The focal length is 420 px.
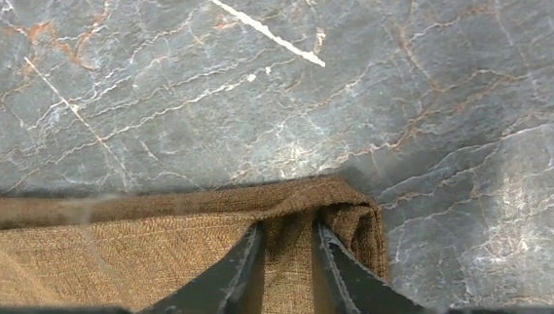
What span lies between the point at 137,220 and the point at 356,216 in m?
0.090

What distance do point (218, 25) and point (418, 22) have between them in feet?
0.235

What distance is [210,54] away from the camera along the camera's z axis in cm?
16.3

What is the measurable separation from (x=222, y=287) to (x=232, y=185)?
80mm

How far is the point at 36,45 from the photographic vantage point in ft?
0.648

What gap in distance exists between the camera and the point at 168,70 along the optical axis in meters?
0.171

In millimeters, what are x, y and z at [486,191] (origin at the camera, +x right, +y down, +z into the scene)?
(66, 11, 130)

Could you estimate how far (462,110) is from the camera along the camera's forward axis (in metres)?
0.130

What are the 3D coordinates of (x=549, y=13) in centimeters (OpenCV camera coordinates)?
(7.7, -4.1, 11.9)

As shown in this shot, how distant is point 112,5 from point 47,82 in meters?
0.051

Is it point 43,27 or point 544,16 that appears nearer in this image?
point 544,16

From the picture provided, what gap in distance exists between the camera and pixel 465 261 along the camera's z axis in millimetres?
135

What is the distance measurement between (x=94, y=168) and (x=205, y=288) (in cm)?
12.8

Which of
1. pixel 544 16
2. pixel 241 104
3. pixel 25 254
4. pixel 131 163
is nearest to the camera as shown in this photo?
pixel 544 16

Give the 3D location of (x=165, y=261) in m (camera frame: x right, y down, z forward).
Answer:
(-0.047, 0.044, 0.176)

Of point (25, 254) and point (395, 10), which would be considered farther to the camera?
point (25, 254)

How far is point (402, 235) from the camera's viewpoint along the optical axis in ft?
0.467

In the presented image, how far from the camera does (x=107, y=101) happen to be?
0.610 feet

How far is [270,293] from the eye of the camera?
0.533ft

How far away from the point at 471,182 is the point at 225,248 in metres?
0.093

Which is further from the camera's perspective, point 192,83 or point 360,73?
point 192,83

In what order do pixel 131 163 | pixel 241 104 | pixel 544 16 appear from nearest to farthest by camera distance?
pixel 544 16 < pixel 241 104 < pixel 131 163

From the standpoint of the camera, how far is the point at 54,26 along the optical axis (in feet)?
0.629
